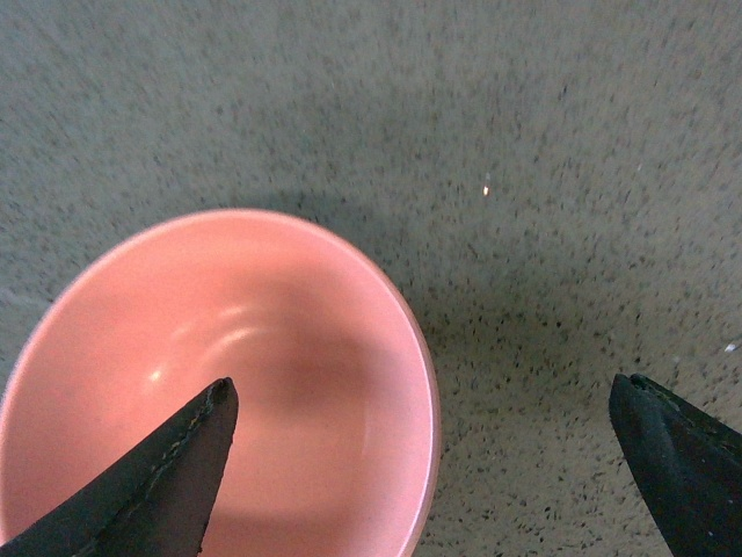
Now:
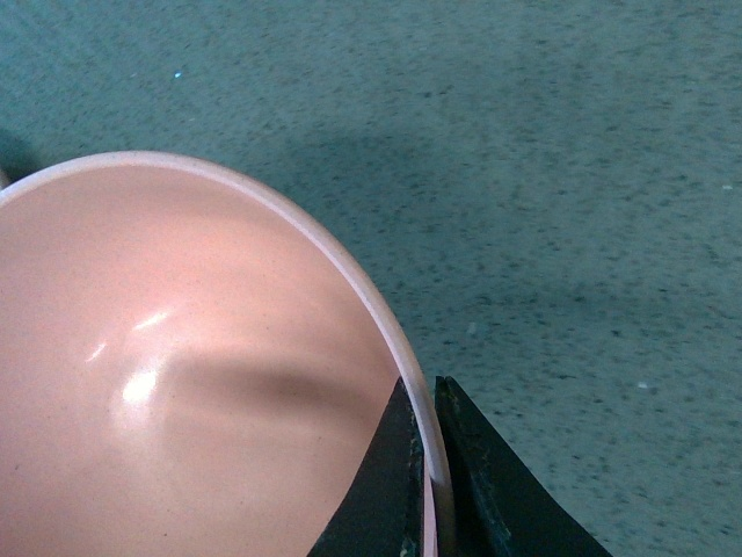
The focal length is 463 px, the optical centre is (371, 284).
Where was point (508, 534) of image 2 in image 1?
on the gripper
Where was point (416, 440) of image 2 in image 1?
on the gripper
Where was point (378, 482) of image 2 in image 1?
on the gripper
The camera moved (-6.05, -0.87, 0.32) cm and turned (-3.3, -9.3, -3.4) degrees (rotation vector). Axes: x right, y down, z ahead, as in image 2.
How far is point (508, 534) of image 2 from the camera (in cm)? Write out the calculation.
In image 1: it moves with the camera, so can't triangulate
Depth by eye ~ 6.0 cm
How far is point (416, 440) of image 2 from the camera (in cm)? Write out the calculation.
In image 1: it moves with the camera, so can't triangulate
Depth by eye ~ 7.7 cm
